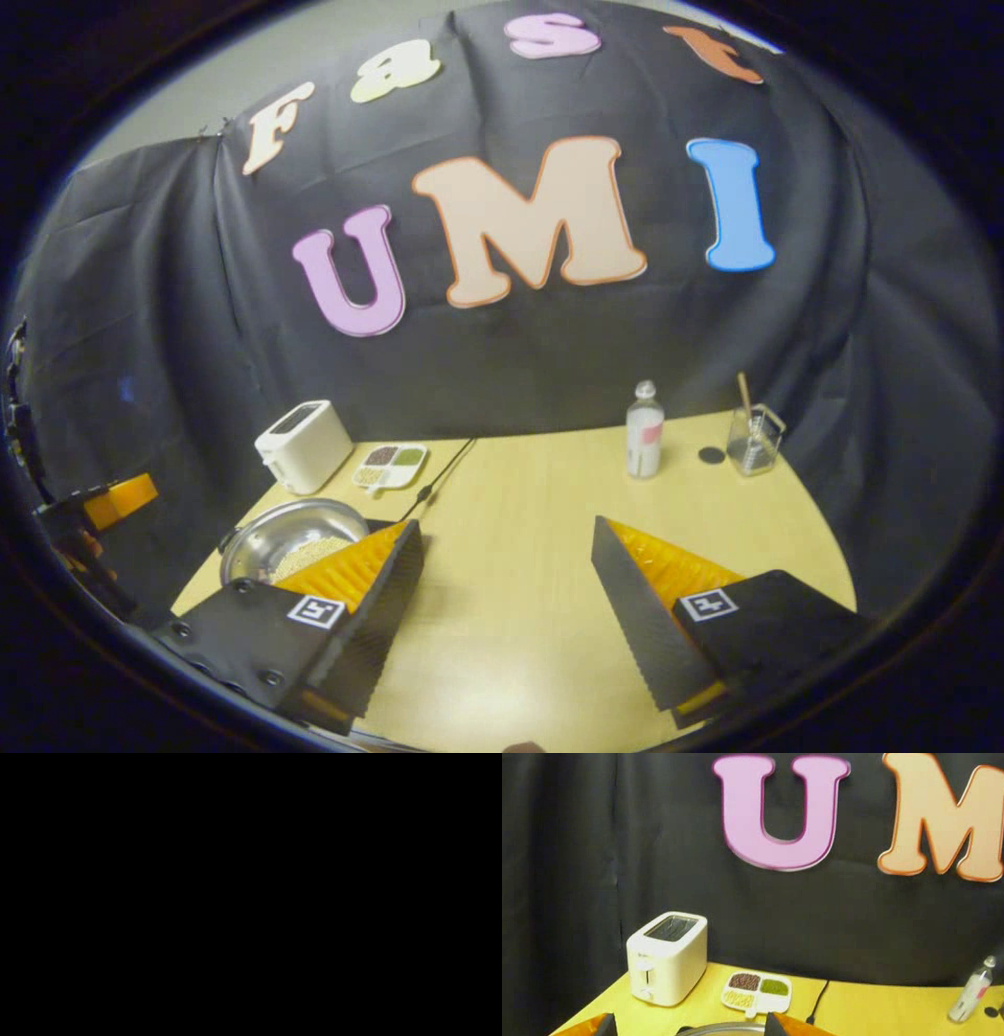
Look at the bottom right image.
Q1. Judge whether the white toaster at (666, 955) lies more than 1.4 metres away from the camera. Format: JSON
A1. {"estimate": false}

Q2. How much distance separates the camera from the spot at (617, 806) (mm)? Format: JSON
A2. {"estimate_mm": 809}

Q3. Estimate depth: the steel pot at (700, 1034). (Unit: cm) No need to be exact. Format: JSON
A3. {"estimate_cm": 36}

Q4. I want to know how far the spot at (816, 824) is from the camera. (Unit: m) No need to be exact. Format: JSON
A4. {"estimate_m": 0.67}

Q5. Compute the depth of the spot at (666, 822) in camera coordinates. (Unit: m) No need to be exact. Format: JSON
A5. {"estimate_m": 0.80}

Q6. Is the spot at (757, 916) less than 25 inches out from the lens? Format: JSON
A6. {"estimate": false}

